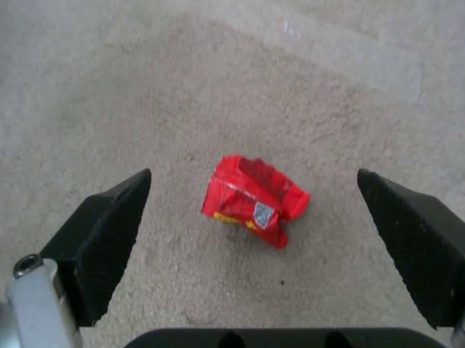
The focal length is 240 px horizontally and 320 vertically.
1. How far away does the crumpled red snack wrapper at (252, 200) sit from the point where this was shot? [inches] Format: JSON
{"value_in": 6.7}
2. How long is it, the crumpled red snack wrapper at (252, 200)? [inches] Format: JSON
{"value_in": 2.8}
